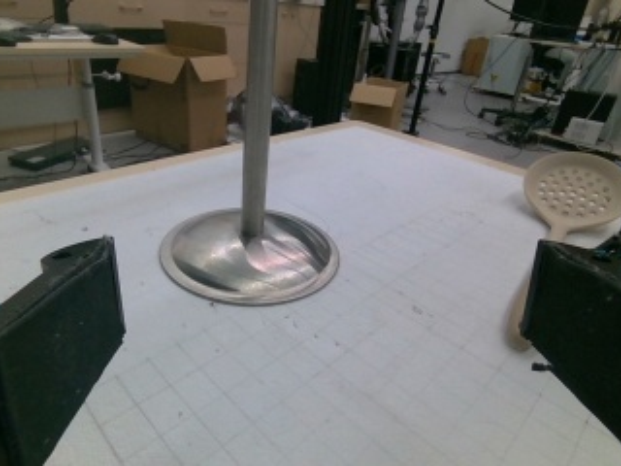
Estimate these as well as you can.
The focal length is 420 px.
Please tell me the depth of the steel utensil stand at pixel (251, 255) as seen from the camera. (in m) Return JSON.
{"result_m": 0.342}
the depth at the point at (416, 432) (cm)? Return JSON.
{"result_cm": 22.3}
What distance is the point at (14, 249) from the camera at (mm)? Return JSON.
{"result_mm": 320}
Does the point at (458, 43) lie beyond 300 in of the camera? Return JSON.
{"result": false}
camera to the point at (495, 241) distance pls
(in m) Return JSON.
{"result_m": 0.424}
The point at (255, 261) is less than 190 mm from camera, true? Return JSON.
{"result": false}
